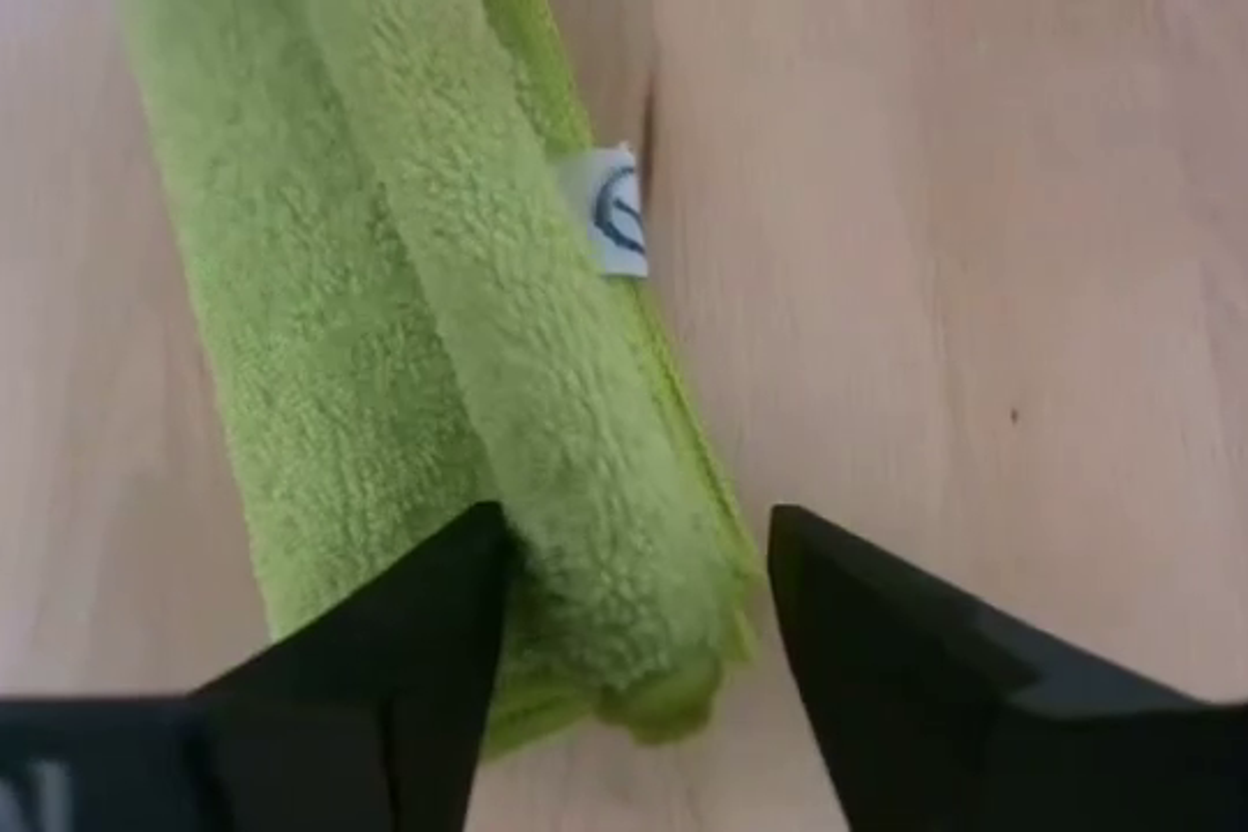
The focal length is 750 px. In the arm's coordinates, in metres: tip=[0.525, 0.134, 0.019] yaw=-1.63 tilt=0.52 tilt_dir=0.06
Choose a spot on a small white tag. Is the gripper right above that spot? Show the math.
Small white tag: at (618, 209)
Where the gripper would land: (654, 545)
Error right in the picture: about -0.005 m
Error up in the picture: about 0.051 m
Picture right, in the arm's axes = (cos(yaw), sin(yaw)) = (cos(-1.63), sin(-1.63)) = (-0.059, -0.998)
Picture up, in the arm's axes = (-sin(yaw), cos(yaw)) = (0.998, -0.059)
Move = error right * picture right + error up * picture up = -0.005 * (-0.059, -0.998) + 0.051 * (0.998, -0.059) = (0.051, 0.002) m
Goal = tip + move = (0.525, 0.134) + (0.051, 0.002) = (0.576, 0.136) m
Length of the move = sqrt(0.051^2 + 0.002^2) = 0.051 m
Lined up (within 0.02 m)? 0.051 >= 0.02, so no
